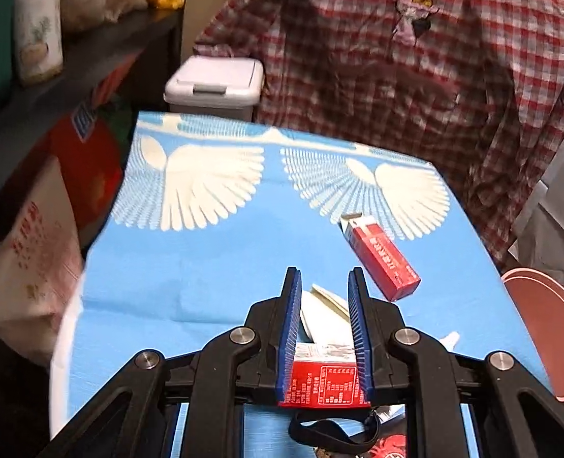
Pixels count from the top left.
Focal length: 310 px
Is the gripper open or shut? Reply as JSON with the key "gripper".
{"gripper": "open"}
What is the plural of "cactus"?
Cacti or cactuses
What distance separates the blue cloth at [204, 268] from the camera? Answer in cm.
29.6 cm
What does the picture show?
A black two-fingered gripper reaches over a table with a blue covering patterned with white fan shapes, where red-and-white boxes and other small items lie, with a checked cloth hanging behind.
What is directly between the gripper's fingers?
A red-and-white box
